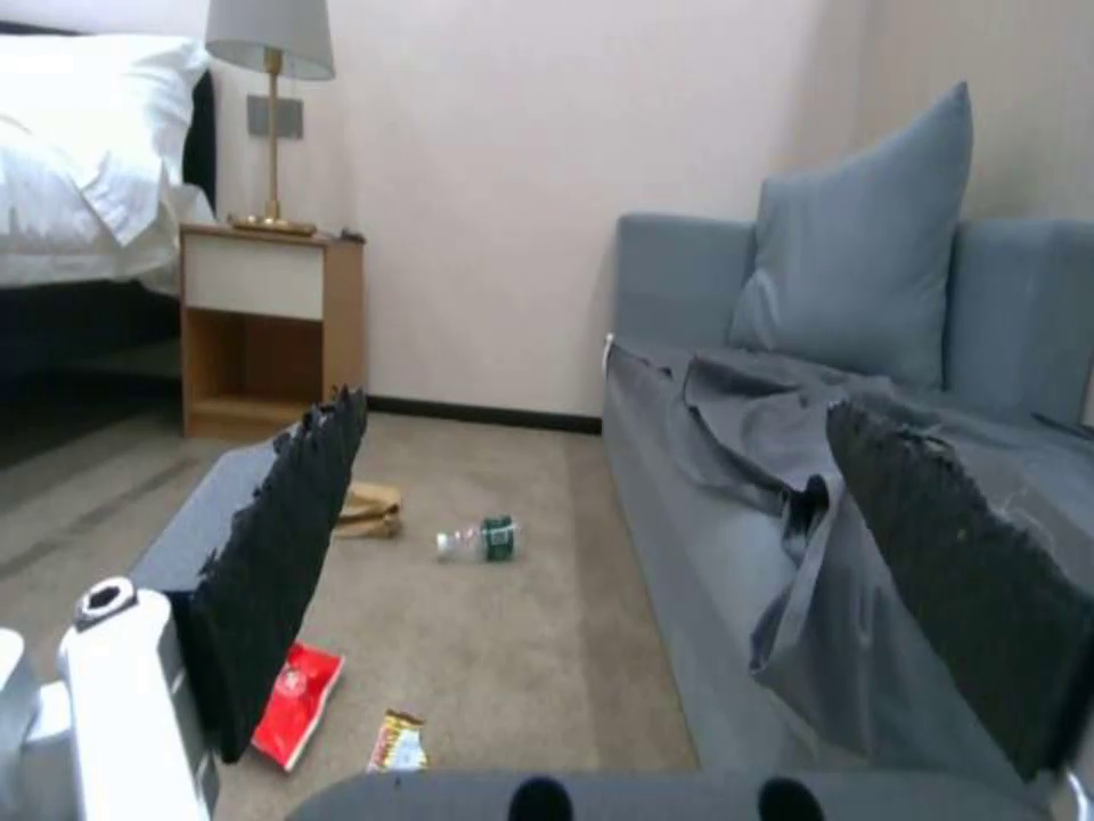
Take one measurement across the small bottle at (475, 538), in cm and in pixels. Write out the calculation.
Physical span ≈ 15.4 cm
Endpoints: (437, 538), (515, 538)
Span in the image = 515 − 437 = 78 px
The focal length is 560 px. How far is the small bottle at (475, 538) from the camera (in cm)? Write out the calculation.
Depth = focal length × physical span ÷ span in the image = 560 × 15.4 ÷ 78 = 110.6 cm
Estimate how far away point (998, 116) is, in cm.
119.1
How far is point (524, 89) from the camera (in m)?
1.78
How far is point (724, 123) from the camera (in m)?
1.81
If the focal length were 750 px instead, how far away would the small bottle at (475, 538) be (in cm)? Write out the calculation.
Depth = focal length × physical span ÷ span in the image = 750 × 15.4 ÷ 78 = 148.1 cm
